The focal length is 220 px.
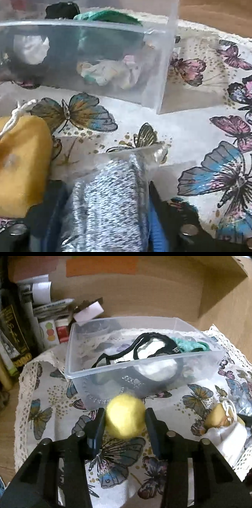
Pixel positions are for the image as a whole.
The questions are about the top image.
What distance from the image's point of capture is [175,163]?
0.504 ft

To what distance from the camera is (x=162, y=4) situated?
0.884 feet

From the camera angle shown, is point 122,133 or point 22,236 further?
point 122,133

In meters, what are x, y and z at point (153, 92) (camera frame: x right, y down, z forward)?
(0.023, -0.028, 0.182)

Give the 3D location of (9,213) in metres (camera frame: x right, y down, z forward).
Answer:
(-0.062, 0.048, 0.102)

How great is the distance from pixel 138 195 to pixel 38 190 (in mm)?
54

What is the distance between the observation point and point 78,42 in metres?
0.167

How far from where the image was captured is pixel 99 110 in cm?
18.8

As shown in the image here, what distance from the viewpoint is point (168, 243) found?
7.2 cm

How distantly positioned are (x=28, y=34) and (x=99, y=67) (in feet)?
0.234

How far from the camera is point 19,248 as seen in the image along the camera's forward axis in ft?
0.213

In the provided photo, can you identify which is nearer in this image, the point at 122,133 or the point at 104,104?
the point at 122,133

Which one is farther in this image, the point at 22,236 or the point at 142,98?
the point at 142,98

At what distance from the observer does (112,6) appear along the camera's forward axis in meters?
0.294

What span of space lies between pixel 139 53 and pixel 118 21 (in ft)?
0.137

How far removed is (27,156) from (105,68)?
0.099 metres

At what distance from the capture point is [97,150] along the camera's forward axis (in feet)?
0.523
